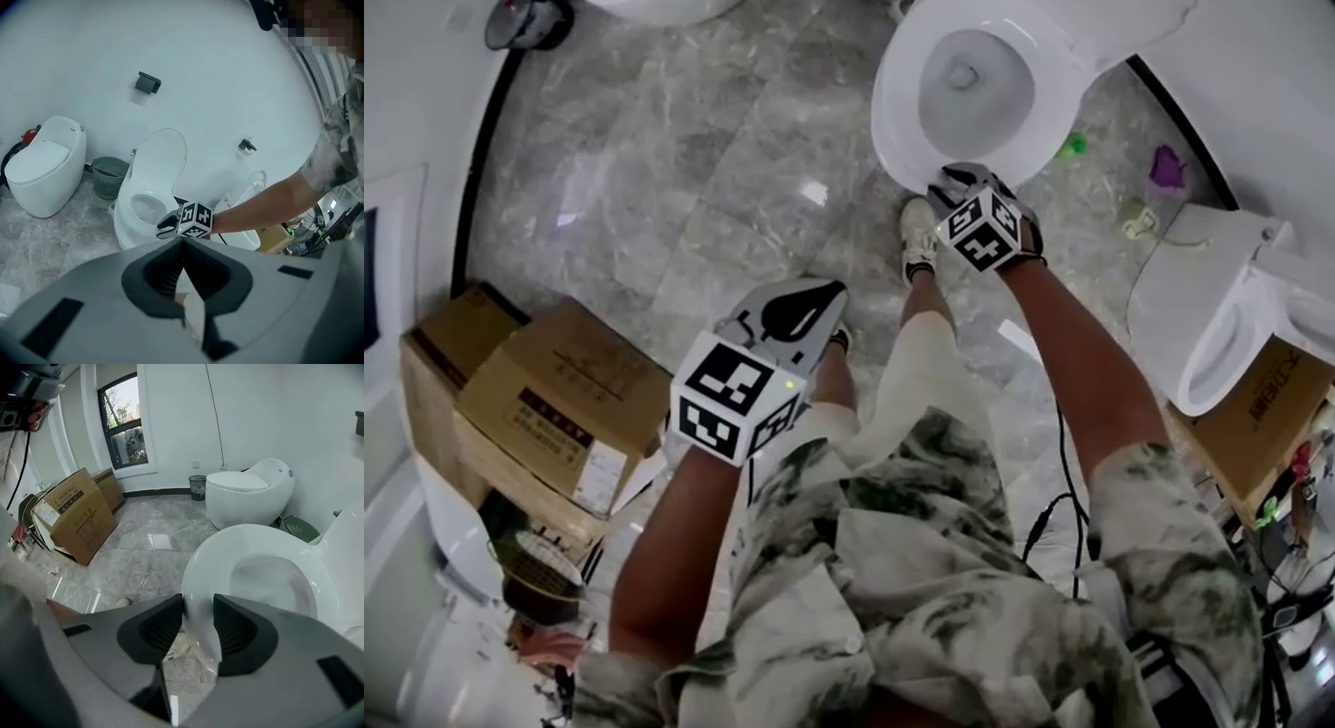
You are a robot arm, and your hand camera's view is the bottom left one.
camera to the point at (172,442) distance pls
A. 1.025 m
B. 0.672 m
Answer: A. 1.025 m
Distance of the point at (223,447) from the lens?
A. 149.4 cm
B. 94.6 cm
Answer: B. 94.6 cm
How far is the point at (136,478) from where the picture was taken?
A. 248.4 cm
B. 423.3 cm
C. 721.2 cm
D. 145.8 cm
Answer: D. 145.8 cm
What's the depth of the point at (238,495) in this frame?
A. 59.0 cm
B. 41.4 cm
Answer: A. 59.0 cm
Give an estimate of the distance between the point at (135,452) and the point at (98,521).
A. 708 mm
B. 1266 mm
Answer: B. 1266 mm
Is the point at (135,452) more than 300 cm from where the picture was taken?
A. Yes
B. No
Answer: B. No
